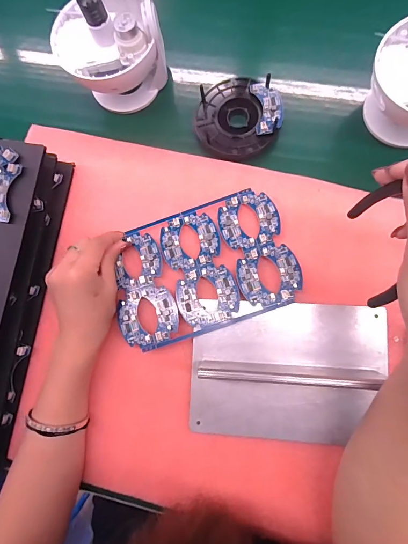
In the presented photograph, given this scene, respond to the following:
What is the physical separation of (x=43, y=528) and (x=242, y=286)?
30.2cm

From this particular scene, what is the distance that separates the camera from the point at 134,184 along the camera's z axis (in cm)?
40.4

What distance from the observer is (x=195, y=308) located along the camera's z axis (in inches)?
14.14

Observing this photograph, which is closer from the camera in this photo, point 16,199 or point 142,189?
point 16,199

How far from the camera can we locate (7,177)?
0.358 metres

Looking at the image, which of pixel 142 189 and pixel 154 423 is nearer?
pixel 154 423

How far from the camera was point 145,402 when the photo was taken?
0.358 m

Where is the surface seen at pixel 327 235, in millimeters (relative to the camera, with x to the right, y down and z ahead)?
(137, -41, 366)

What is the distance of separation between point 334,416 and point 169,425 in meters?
0.172

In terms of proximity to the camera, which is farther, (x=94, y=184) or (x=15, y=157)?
(x=94, y=184)

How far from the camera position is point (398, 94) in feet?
1.058

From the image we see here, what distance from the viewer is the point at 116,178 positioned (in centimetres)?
40.7

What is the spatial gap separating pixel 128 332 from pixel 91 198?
0.568 ft

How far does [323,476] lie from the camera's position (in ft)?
1.105

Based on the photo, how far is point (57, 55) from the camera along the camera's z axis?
0.364 meters

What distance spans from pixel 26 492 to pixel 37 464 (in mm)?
25

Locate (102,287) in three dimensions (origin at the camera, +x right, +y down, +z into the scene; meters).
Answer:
(-0.105, 0.016, 0.341)

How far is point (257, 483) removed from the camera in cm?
33.6

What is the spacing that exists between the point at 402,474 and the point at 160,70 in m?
0.468

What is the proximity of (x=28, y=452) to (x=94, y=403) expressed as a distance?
0.237 ft

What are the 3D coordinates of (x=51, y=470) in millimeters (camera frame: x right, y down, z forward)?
(-151, 197, 327)
